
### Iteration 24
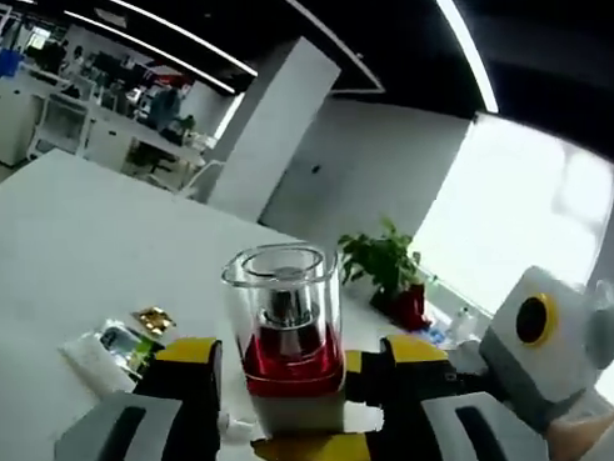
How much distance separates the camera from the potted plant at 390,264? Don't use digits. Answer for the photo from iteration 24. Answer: One hundred two centimetres
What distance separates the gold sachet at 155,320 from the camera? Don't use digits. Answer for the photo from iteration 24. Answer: Thirty-nine centimetres

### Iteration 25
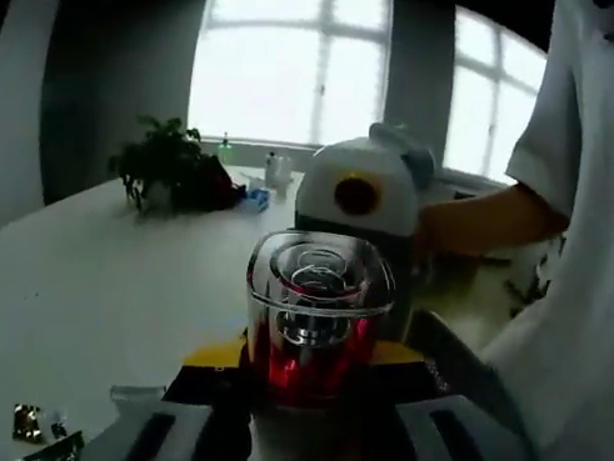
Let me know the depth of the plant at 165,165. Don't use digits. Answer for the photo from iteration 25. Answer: Eighty centimetres
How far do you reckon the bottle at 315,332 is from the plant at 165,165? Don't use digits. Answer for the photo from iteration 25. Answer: Ninety-one centimetres
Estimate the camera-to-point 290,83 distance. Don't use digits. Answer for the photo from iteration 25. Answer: Two hundred nine centimetres
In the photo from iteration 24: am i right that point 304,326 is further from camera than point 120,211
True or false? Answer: False
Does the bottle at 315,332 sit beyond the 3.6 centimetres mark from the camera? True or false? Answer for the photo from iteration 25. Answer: True
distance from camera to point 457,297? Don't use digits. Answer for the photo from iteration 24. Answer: Two hundred nine centimetres
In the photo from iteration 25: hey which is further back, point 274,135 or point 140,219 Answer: Point 274,135
